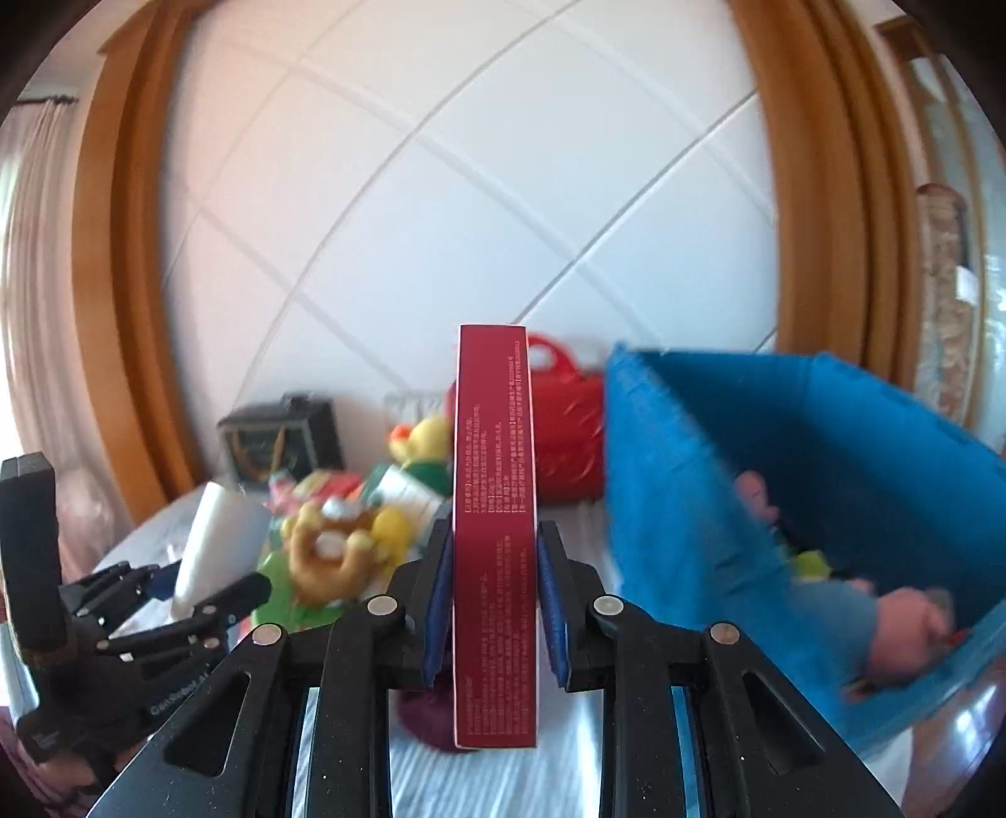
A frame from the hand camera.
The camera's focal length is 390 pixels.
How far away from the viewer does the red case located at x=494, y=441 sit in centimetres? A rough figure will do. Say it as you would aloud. twelve centimetres
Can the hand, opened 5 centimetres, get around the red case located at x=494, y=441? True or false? true
